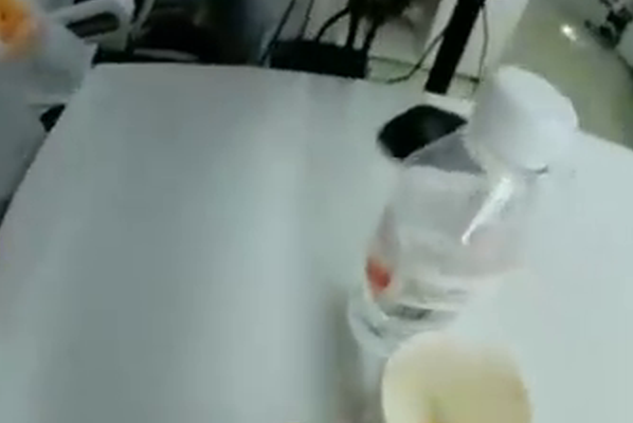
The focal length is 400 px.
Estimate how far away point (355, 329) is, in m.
0.237
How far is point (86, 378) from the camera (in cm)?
18.8
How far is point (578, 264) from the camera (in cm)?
31.5
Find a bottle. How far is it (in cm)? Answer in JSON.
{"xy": [453, 228], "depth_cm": 13.6}
